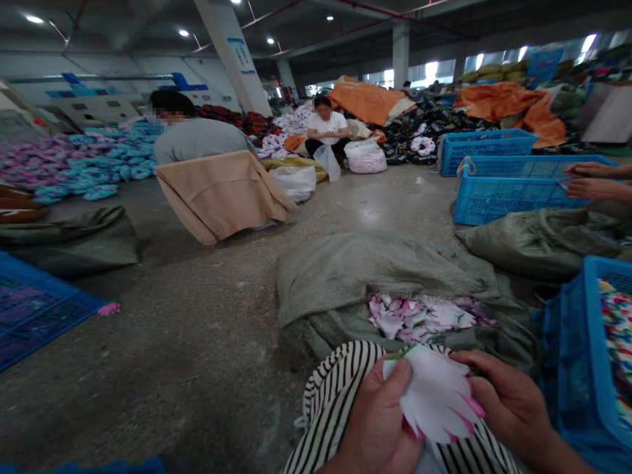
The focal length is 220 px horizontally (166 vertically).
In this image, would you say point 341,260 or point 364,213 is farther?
point 364,213

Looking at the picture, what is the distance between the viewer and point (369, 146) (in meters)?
2.22

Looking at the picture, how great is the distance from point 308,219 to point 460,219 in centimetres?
102.0

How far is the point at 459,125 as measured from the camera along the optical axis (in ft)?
7.55

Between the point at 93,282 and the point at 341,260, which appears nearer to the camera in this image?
the point at 341,260

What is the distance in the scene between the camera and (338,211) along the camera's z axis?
170.2cm

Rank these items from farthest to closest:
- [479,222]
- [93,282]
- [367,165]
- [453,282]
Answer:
1. [367,165]
2. [93,282]
3. [479,222]
4. [453,282]

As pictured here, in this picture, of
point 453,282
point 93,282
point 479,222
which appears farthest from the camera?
point 93,282

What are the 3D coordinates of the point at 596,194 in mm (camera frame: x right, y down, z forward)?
(794, -157, 483)

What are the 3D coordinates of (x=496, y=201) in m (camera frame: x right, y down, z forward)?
(1.013, -0.262, 1.068)

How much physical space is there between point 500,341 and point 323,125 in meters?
2.56

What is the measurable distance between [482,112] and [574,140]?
1088 mm

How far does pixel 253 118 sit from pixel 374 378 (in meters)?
4.87

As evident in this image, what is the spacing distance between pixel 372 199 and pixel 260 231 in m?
0.95

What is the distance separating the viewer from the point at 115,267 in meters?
1.47

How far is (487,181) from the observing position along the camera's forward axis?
984mm

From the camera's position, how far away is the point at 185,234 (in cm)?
174.8

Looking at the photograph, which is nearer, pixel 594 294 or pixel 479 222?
pixel 594 294

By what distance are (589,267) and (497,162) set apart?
1196mm

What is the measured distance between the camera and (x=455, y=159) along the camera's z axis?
5.783ft

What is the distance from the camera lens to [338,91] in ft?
9.16

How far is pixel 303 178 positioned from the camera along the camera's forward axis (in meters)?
1.83

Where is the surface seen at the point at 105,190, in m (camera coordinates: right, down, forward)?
(-2.263, -0.690, 2.807)
